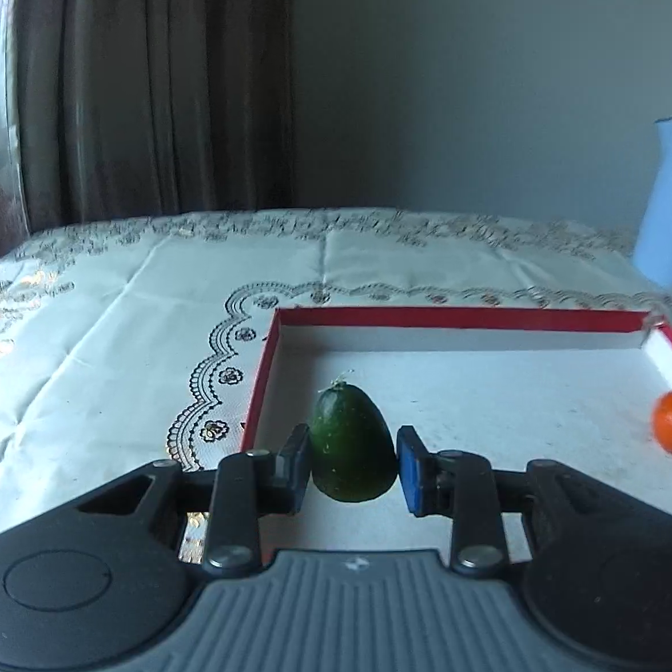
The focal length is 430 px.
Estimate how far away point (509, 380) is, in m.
0.279
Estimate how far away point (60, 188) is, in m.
0.575
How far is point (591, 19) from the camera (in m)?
0.738
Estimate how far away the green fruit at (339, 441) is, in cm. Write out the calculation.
Real size ~ 2.6 cm
Edges: (311, 443), (390, 439)
Apparent size = sqrt((390 - 311)**2 + (443 - 439)**2) = 79 px
Depth = focal length * real size / apparent size = 430 * 2.6 / 79 = 14.2 cm
